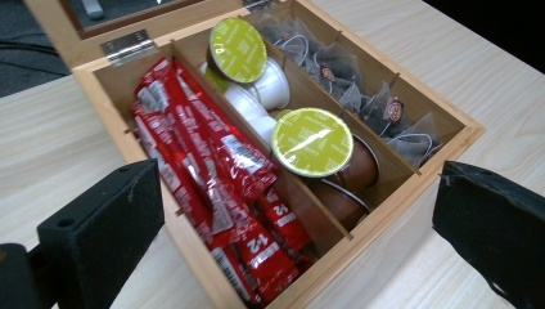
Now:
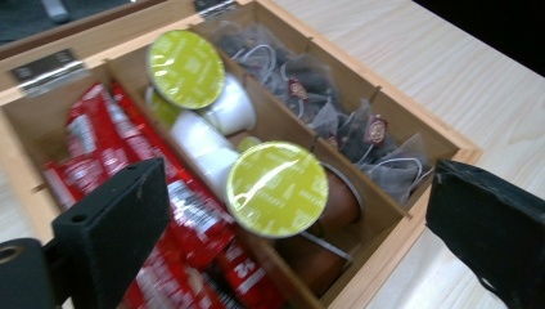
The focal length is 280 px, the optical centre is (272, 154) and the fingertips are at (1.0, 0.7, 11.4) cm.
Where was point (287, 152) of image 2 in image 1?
[321, 116]
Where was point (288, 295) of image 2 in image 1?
[314, 236]
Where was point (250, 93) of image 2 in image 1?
[286, 74]
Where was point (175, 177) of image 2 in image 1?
[228, 131]
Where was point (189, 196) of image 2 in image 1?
[240, 146]
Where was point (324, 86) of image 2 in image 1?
[350, 73]
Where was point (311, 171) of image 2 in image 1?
[340, 131]
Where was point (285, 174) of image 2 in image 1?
[319, 132]
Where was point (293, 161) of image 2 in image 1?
[326, 123]
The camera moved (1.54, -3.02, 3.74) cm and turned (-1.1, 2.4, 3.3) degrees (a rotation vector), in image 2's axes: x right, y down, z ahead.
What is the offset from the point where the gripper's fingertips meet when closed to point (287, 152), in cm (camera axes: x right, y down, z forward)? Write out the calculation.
In image 1: (321, 116)
Lens distortion: small
Corrected for the turn = (321, 116) rotated by (1.1, -2.4, -3.3) degrees = (307, 108)
Disparity in y = 108 - 152 = -44 px
Pixels from centre = 108 - 154 = -46 px
Depth = (focal length * move down - pixels from centre * move ahead) / disparity = (280 * (-3.02) - (-46) * 3.74) / (-44) = (-845.6 - (-172.04)) / (-44) = -673.56 / (-44) = 15.3 cm
Right of the camera = (x - centre x) * depth / focal length = (287 - 272) * 15.3 / 280 = 0.8 cm
Down from the camera = (y - centre y) * depth / focal length = (152 - 154) * 15.3 / 280 = -0.1 cm
From the fingertips = (right, down, depth) - fingertips = (0.8, -0.1, 15.3) - (1.0, 0.7, 11.4) = (-0.2, -0.8, 3.9) cm
Would closing now pinch that exact spot? no
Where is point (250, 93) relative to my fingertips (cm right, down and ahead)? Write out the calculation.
In image 1: (286, 74)
Lens distortion: small
Corrected for the turn = (286, 74) rotated by (1.1, -2.4, -3.3) degrees = (270, 68)
Disparity in y = 68 - 93 = -25 px
Pixels from centre = 68 - 154 = -86 px
Depth = (focal length * move down - pixels from centre * move ahead) / disparity = (280 * (-3.02) - (-86) * 3.74) / (-25) = (-845.6 - (-321.64)) / (-25) = -523.96 / (-25) = 21.0 cm
Right of the camera = (x - centre x) * depth / focal length = (250 - 272) * 21.0 / 280 = -1.6 cm
Down from the camera = (y - centre y) * depth / focal length = (93 - 154) * 21.0 / 280 = -4.6 cm
From the fingertips = (right, down, depth) - fingertips = (-1.6, -4.6, 21.0) - (1.0, 0.7, 11.4) = (-2.6, -5.3, 9.6) cm
Would closing now pinch that exact spot? no
